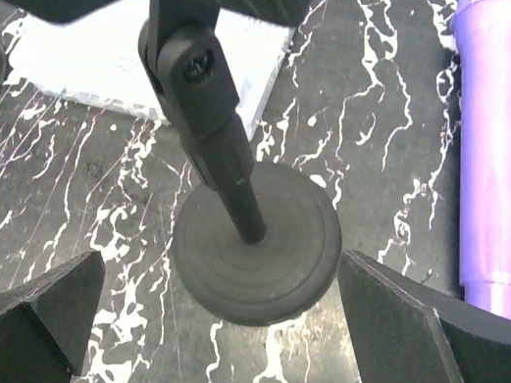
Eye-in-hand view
The sideways correction needed to align the end effector with the purple microphone at pixel <492, 142> is 6 inches to the right.
Ignoring sideways offset, the empty black stand at pixel <257, 243> is ahead of the fingertips along the gripper's axis by 3 inches.
To line the gripper up with the empty black stand at pixel <257, 243>, it needs to move 1 inch to the right.
The forward distance from the fingertips along the tool axis to the purple microphone at pixel <492, 142> is 4 inches.
